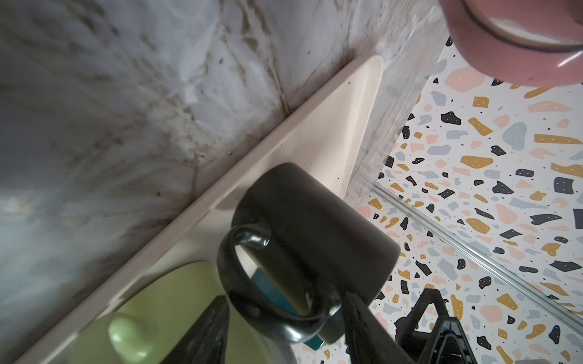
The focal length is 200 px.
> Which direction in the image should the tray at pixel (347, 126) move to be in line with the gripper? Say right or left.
left
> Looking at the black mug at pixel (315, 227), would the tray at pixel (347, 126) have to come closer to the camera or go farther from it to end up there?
closer
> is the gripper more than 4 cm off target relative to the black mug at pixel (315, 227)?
no
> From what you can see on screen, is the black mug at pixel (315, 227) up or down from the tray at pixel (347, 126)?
down
